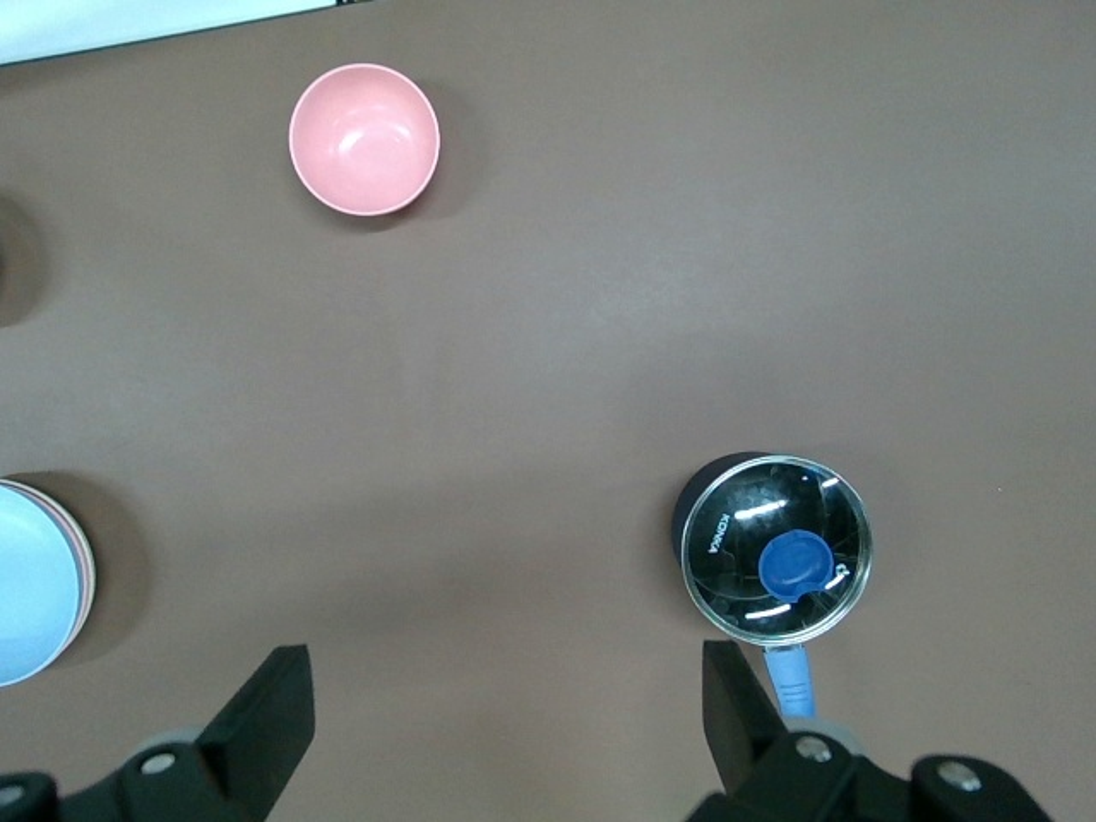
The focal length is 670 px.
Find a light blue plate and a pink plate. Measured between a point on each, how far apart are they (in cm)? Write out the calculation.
Light blue plate: pixel (40, 572), depth ≈ 64.4 cm
Pink plate: pixel (363, 127), depth ≈ 63.7 cm
Difference in the image plane ≈ 53.8 cm
Depth difference = 64.4 − 63.7 = 0.7 cm
Distance = √(difference in the image plane² + depth difference²) = √(53.8² + 0.7²) = 53.8 cm
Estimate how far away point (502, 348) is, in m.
0.663
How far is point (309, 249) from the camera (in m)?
0.656
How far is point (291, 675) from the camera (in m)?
0.137
